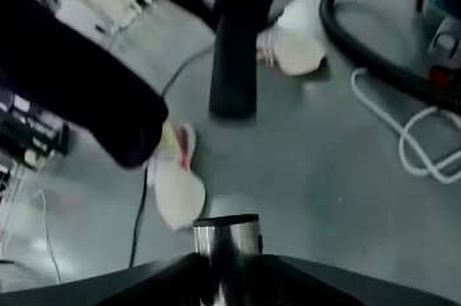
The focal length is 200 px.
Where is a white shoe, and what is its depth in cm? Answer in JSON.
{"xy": [178, 191], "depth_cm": 35.8}
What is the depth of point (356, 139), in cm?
29.7
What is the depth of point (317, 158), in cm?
31.5
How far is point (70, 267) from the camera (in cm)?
45.7
